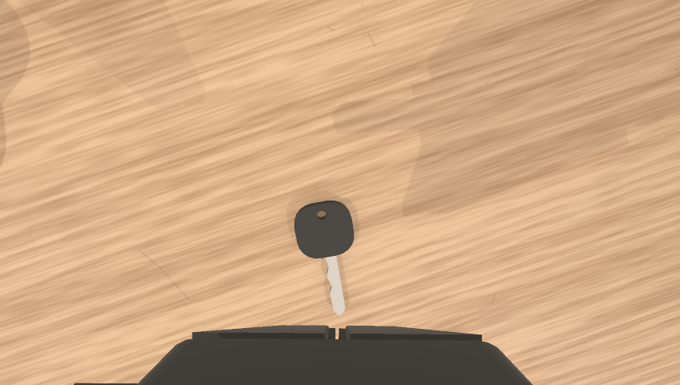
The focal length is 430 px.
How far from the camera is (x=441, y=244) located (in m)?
0.195

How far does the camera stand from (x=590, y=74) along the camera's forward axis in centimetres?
17.6

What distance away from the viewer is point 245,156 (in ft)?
0.569

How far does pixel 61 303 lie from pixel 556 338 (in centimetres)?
23.3

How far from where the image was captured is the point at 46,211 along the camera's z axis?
173 mm

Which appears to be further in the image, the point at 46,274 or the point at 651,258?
the point at 651,258

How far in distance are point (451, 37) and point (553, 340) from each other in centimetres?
15.9

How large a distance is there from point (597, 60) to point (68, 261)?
232mm

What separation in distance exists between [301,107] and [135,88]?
62 mm

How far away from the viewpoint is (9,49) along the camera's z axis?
0.153 m

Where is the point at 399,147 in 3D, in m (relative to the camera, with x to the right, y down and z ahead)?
(0.025, -0.019, 0.178)

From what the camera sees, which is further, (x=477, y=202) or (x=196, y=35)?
(x=477, y=202)

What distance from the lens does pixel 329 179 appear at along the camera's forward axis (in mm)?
180

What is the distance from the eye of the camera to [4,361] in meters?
0.192

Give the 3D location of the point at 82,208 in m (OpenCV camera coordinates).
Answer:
(-0.103, 0.007, 0.174)

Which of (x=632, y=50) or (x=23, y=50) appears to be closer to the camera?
(x=23, y=50)

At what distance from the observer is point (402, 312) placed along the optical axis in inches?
8.05
